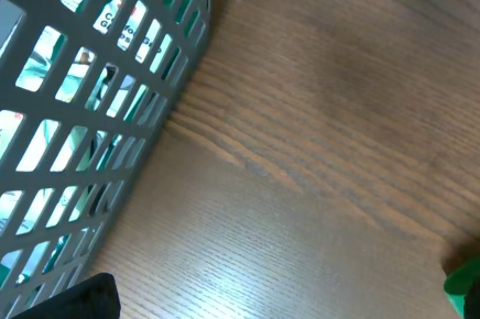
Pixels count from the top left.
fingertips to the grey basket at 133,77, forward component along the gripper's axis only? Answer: About 15.7 cm.
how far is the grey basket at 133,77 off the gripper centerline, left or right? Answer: 10.2 cm to the left.
